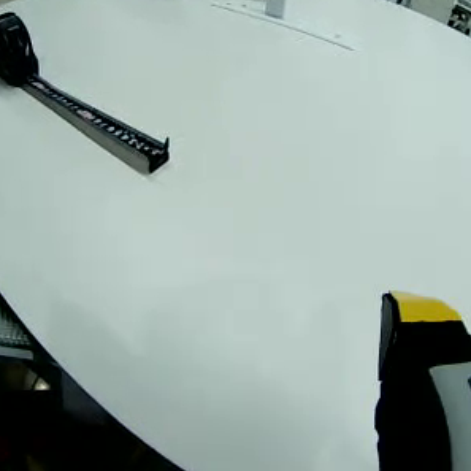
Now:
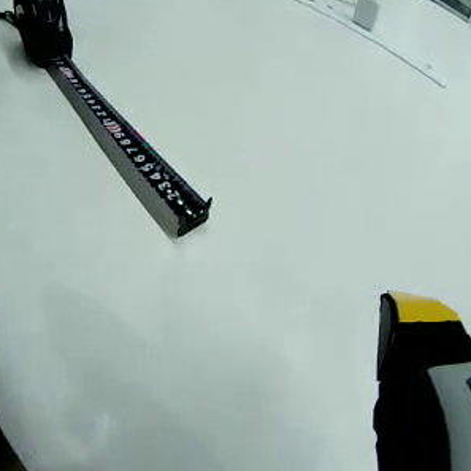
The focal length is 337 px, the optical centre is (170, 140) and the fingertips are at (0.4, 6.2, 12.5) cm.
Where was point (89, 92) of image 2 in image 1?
[60, 95]
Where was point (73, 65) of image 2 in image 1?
[42, 80]
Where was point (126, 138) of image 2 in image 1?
[98, 119]
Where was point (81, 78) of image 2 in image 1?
[51, 87]
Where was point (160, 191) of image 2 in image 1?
[132, 145]
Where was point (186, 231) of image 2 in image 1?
[156, 168]
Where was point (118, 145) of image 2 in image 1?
[93, 124]
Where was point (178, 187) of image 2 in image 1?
[142, 140]
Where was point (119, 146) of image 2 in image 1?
[95, 125]
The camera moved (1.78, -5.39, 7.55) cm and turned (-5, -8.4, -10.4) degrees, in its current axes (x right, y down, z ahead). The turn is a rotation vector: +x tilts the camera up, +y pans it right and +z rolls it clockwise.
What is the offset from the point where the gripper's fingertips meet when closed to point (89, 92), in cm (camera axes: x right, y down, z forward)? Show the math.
Same point in image 1: (60, 95)
Lens distortion: small
Corrected for the turn = (60, 95) rotated by (5, 8.4, 10.4) degrees = (123, 52)
Parallax in y = 52 - 92 = -40 px
Pixels from centre = 52 - 140 = -88 px
Depth = (focal length × move down - pixels from centre × move ahead) / parallax = (337 × (-5.39) - (-88) × 7.55) / (-40) = (-1816.43 - (-664.4)) / (-40) = -1152.03 / (-40) = 28.8 cm
Right of the camera ≈ -7.2 cm
Down from the camera ≈ -4.2 cm
From the fingertips = (right, down, depth) - fingertips = (-7.2, -4.2, 28.8) - (0.4, 6.2, 12.5) = (-7.6, -10.4, 16.3) cm
Would closing now pinch that exact spot? no
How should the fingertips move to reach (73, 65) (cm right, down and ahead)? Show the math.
Same point in image 1: (42, 80)
Lens distortion: too large to triangulate
Estimated depth ≈ 32.9 cm
Right of the camera ≈ -9.9 cm
Down from the camera ≈ -7.6 cm
From the fingertips = (right, down, depth) - fingertips = (-9.9, -7.6, 32.9) - (0.4, 6.2, 12.5) = (-10.3, -13.8, 20.4) cm
Would closing now pinch that exact spot? no
